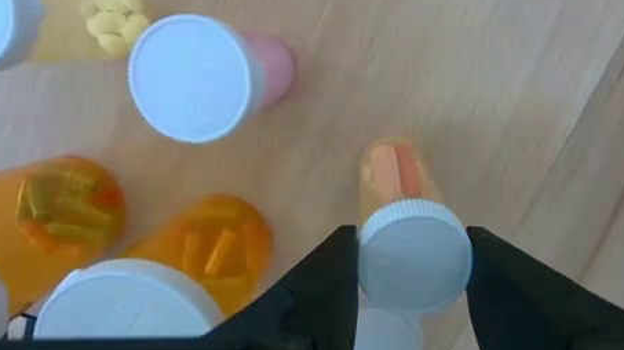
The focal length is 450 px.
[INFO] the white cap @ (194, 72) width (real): 2.7 cm
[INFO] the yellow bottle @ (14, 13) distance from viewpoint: 8.9 cm
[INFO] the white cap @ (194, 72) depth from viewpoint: 9.1 cm
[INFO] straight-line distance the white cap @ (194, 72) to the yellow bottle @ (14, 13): 3.8 cm
